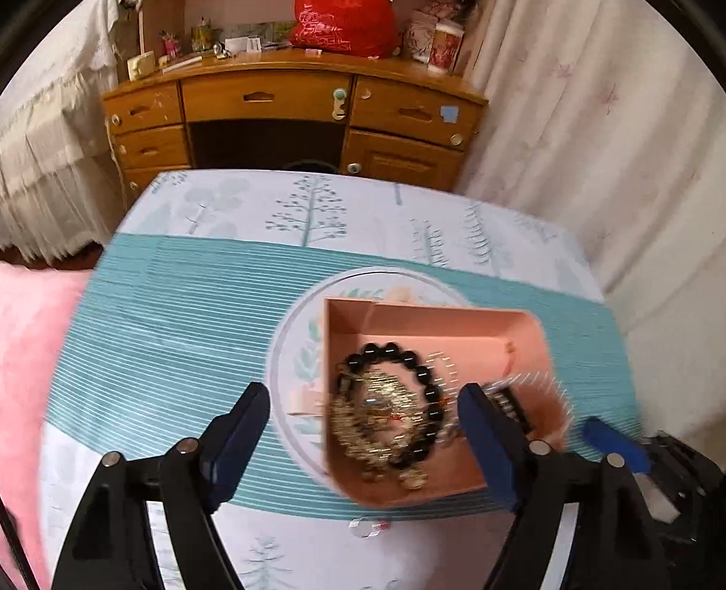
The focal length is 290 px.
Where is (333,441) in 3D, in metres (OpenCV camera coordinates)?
(-0.017, 0.088, 0.160)

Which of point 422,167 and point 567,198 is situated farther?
point 422,167

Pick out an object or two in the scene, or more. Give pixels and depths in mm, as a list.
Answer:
- varnished wooden desk (286, 98): 626 mm
- matt pink plastic tray (438, 322): 222 mm
- printed cloth (172, 312): 217 mm

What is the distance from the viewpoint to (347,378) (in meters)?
0.192

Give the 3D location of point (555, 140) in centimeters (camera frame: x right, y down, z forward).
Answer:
(33.3, -27.5, 37.6)

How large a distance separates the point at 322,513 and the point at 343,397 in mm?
84

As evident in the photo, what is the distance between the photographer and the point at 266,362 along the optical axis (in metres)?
0.209

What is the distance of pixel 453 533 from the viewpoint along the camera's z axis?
0.152 meters

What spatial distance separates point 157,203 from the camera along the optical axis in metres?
0.290

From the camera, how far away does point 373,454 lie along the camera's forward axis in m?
0.163

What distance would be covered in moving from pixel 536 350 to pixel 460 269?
4.70 inches

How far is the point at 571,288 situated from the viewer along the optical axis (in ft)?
1.045

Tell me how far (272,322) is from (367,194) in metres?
0.200

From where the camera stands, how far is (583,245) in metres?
0.388

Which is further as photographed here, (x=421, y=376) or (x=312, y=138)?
(x=312, y=138)

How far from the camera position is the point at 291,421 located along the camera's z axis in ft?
0.616

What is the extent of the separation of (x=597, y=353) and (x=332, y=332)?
315mm

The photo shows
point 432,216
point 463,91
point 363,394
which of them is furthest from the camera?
point 463,91
